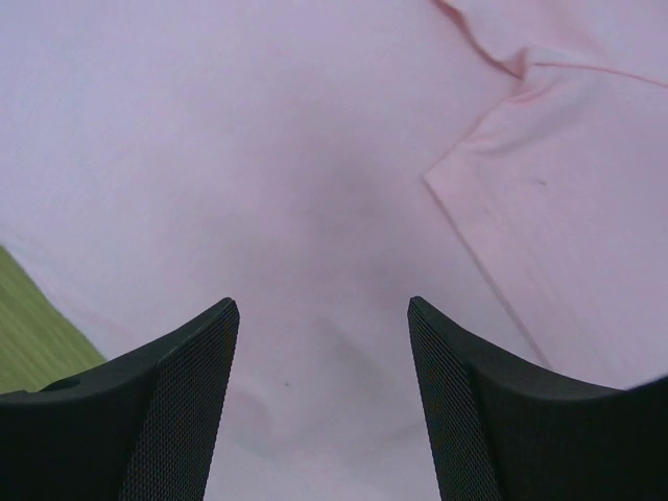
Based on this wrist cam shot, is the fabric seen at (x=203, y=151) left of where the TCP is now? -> yep
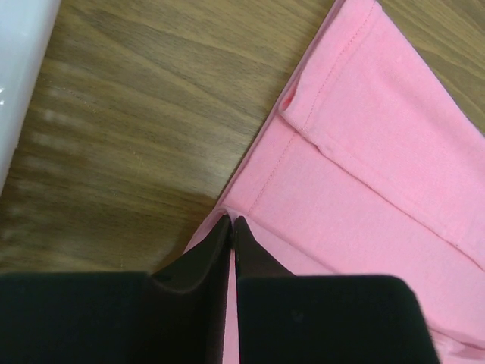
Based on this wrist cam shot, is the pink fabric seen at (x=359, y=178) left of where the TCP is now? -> nope
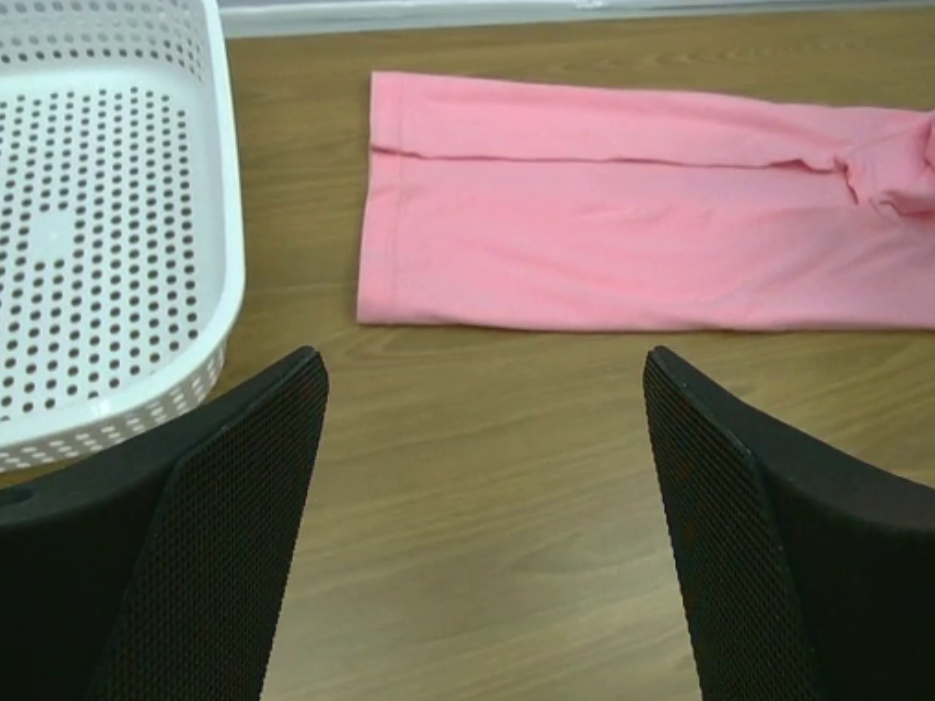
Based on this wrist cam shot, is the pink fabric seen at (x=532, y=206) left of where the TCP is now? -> nope
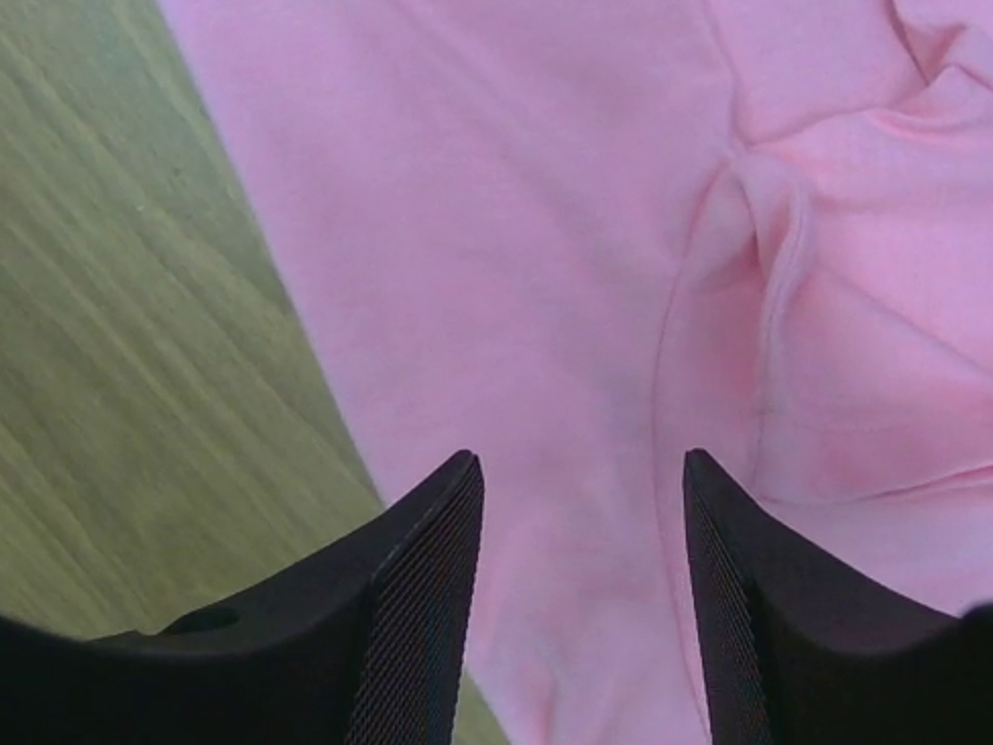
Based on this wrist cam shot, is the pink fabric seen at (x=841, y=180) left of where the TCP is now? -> nope
